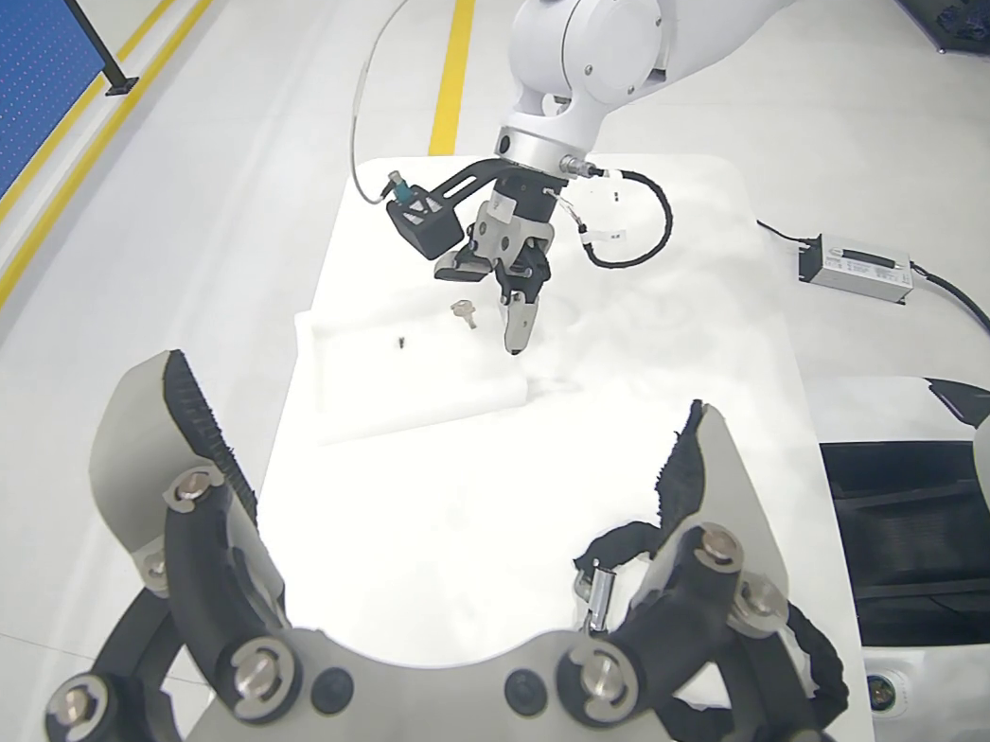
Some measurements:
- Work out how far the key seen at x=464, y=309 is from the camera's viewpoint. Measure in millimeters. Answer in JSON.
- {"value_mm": 567}
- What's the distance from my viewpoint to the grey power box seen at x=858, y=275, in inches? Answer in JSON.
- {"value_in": 46.7}
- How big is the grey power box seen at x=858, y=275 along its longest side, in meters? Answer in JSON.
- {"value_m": 0.297}
